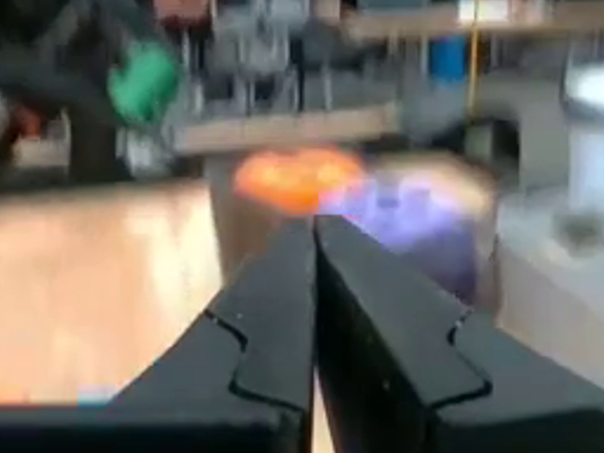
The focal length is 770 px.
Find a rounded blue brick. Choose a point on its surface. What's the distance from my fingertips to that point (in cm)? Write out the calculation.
Where the fingertips would meet: at (306, 246), depth ≈ 10.9 cm
Rounded blue brick: at (399, 208), depth ≈ 46.0 cm
Ahead = object depth − fingertip depth = 46.0 − 10.9 = 35.1 cm
Right of the fingertips ≈ 9.0 cm
Down from the fingertips ≈ 3.7 cm
Straight-line distance = √(ahead² + right² + down²) = √(35.1² + 9.0² + 3.7²) = 36.4 cm
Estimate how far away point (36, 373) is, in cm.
45.0
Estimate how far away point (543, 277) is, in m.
0.39
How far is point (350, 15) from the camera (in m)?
2.44
